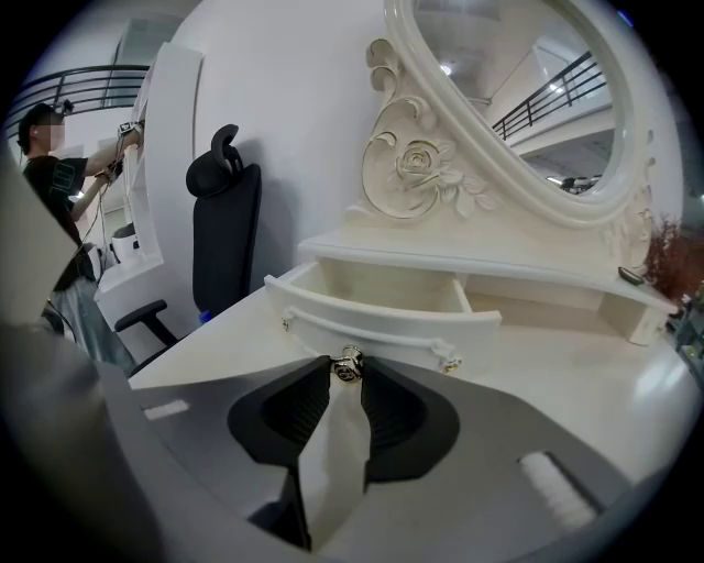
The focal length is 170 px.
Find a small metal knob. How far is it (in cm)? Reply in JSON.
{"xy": [348, 366], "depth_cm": 10.2}
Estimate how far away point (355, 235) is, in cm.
21.6
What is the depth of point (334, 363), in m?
0.104
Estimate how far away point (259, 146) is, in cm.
37.1
